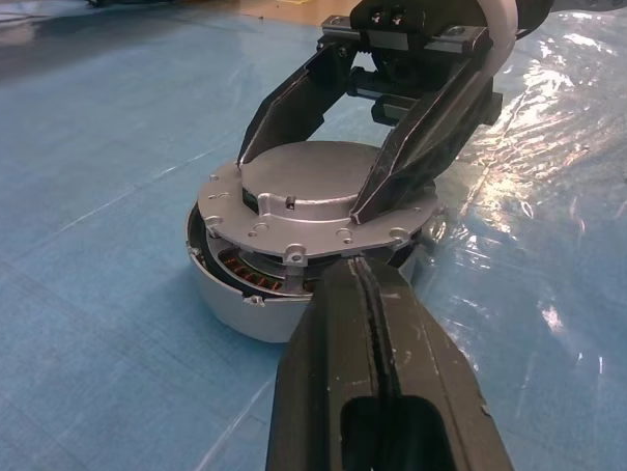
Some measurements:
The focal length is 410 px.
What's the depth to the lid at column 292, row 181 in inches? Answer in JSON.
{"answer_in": 5.8}
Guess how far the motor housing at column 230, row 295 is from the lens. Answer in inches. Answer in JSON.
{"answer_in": 5.4}
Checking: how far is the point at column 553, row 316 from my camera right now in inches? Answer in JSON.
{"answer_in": 6.4}
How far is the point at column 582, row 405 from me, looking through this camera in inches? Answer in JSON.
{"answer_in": 5.3}
